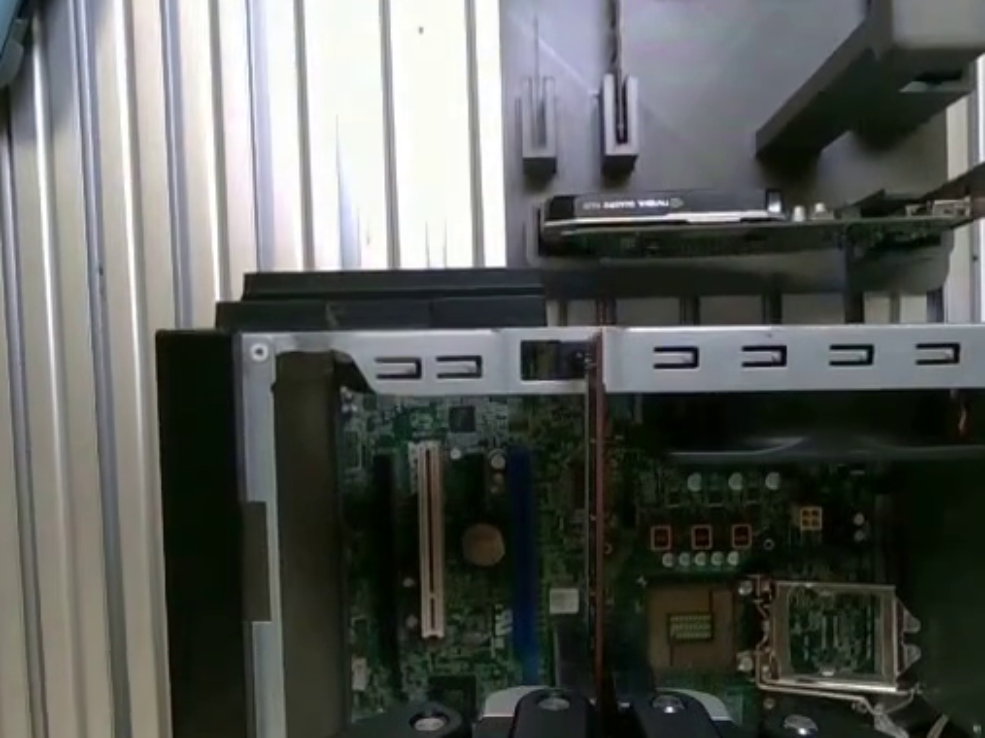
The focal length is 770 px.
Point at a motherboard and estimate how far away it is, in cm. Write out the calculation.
Pixel: (743, 587)
Edges: (346, 554), (888, 554)
Size in the image = 888 − 346 = 542 px
Real size ≈ 24.9 cm
Distance = focal length × real size ÷ size in the image = 770 × 24.9 ÷ 542 = 35.4 cm
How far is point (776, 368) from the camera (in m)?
0.19
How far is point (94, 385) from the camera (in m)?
0.36
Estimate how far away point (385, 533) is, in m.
0.35
